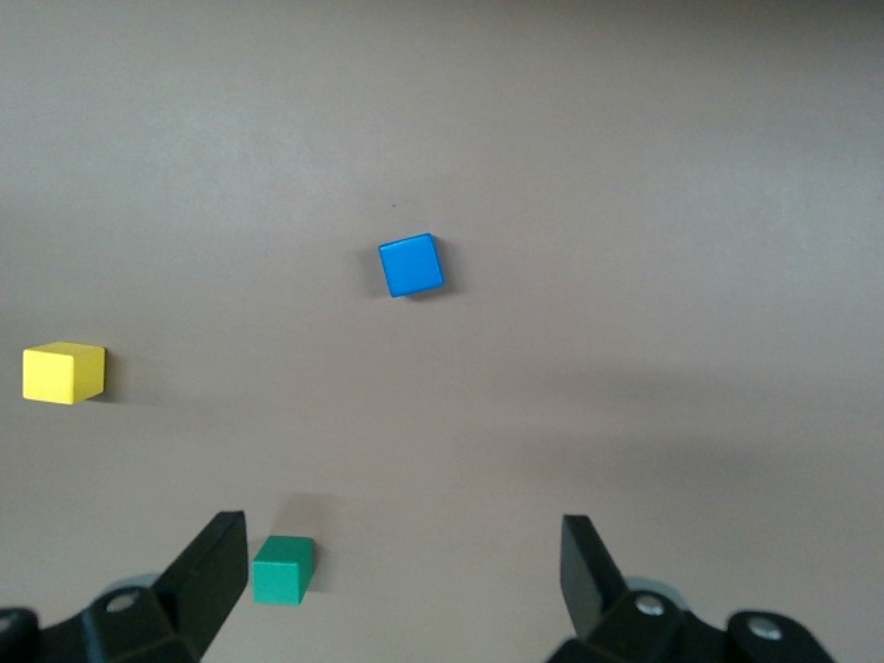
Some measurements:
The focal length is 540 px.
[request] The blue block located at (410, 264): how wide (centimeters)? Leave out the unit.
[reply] 5.3
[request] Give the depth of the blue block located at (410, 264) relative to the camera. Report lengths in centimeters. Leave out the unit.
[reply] 48.9
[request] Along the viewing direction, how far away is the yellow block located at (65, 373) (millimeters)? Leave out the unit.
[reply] 510
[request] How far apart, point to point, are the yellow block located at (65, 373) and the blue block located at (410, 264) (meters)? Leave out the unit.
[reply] 0.350
